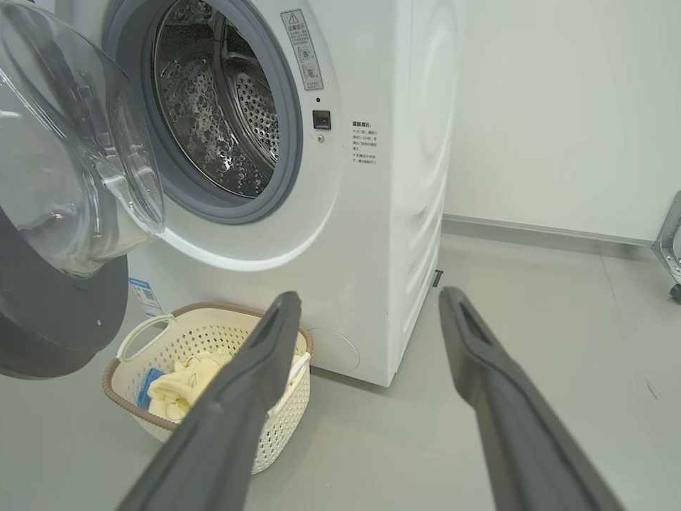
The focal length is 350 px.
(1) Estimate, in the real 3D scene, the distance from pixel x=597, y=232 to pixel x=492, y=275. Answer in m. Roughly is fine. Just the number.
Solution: 0.34
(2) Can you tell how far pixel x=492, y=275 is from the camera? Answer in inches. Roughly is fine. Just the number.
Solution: 36
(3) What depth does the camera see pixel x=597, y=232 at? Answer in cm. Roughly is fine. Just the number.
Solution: 92
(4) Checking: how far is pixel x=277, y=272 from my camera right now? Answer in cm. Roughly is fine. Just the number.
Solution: 56
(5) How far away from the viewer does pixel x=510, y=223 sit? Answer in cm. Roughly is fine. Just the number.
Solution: 100
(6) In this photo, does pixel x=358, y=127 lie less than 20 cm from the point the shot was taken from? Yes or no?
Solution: no
